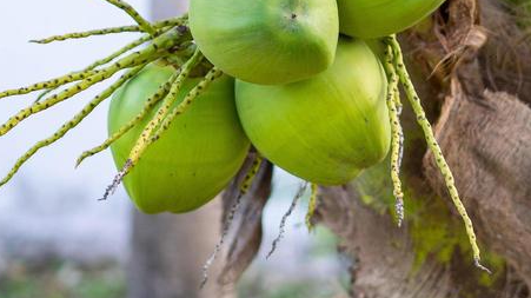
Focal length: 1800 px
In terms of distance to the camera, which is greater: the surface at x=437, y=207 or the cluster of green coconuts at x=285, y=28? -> The surface at x=437, y=207.
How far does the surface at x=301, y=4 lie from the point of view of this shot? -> Around 2.04 m.
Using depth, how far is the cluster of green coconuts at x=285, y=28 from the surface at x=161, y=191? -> Around 0.40 m.
